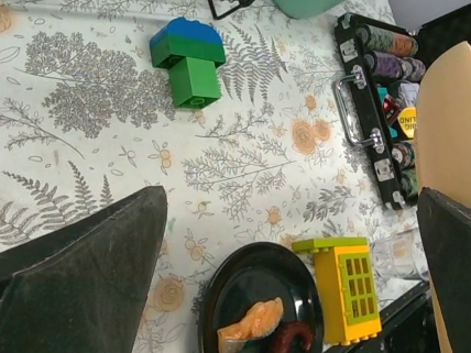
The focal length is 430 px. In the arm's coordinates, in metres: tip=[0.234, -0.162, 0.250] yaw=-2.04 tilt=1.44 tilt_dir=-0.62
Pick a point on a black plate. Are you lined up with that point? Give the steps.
Black plate: at (262, 273)
Going straight down, the gripper lands at: (47, 281)
Error right in the picture ≈ 0.187 m
Error up in the picture ≈ 0.033 m
Picture right, in the arm's axes = (cos(yaw), sin(yaw)) = (cos(-2.04), sin(-2.04)) = (-0.452, -0.892)
Picture up, in the arm's axes = (-sin(yaw), cos(yaw)) = (0.892, -0.452)
Move = error right × picture right + error up × picture up = 0.187 × (-0.452, -0.892) + 0.033 × (0.892, -0.452) = (-0.055, -0.182) m
Target = tip + move = (0.234, -0.162) + (-0.055, -0.182) = (0.179, -0.344) m
Distance to move = √((-0.055)² + (-0.182)²) = 0.190 m
Lined up (within 0.02 m)? 0.190 ≥ 0.02, so no
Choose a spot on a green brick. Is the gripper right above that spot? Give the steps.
Green brick: at (193, 76)
Going straight down, the gripper lands at: (47, 281)
Error right in the picture ≈ 0.063 m
Error up in the picture ≈ 0.185 m
Picture right, in the arm's axes = (cos(yaw), sin(yaw)) = (cos(-2.04), sin(-2.04)) = (-0.452, -0.892)
Picture up, in the arm's axes = (-sin(yaw), cos(yaw)) = (0.892, -0.452)
Move = error right × picture right + error up × picture up = 0.063 × (-0.452, -0.892) + 0.185 × (0.892, -0.452) = (0.137, -0.140) m
Target = tip + move = (0.234, -0.162) + (0.137, -0.140) = (0.371, -0.302) m
Distance to move = √(0.137² + (-0.140)²) = 0.196 m
Lined up (within 0.02 m)? 0.196 ≥ 0.02, so no
